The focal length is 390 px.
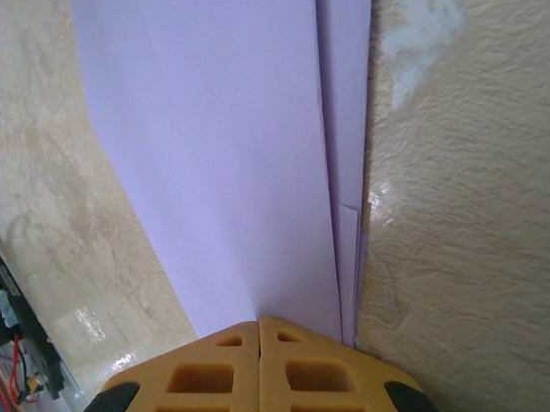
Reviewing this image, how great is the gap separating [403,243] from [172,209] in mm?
67

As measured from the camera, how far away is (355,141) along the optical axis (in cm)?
6.0

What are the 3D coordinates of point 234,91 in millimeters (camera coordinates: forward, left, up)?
(76, 8, 22)

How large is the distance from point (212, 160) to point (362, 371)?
52 mm

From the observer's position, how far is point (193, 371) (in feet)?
0.237

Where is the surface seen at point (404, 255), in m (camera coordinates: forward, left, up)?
(0.062, -0.020, -0.008)

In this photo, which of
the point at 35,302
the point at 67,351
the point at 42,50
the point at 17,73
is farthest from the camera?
the point at 35,302

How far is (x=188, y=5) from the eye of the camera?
7.7 centimetres

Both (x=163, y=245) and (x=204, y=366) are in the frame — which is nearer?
(x=204, y=366)

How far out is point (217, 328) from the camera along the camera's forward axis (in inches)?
4.33

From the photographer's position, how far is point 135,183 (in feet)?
0.388

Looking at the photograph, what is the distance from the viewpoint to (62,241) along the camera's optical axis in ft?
0.649

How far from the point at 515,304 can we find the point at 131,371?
0.061 metres

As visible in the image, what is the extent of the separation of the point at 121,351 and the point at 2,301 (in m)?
0.246

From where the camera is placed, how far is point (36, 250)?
253mm

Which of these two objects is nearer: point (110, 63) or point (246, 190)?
point (246, 190)

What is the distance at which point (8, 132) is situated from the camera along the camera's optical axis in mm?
208

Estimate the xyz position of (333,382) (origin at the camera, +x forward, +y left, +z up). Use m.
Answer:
(0.073, -0.011, -0.033)

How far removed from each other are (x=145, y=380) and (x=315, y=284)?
0.035 metres

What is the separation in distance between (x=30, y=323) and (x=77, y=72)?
299mm

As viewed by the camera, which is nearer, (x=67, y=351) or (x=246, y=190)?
(x=246, y=190)

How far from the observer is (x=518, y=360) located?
0.180 feet

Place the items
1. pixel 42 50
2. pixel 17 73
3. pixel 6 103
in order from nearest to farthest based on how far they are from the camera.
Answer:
pixel 42 50 < pixel 17 73 < pixel 6 103
